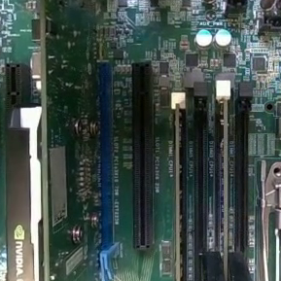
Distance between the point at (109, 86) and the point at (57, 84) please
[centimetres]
6 centimetres.
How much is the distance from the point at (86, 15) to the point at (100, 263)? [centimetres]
11 centimetres.
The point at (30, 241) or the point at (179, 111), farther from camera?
The point at (179, 111).
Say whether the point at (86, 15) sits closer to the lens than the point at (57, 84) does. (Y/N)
N.
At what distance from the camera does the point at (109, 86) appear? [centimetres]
19 centimetres.
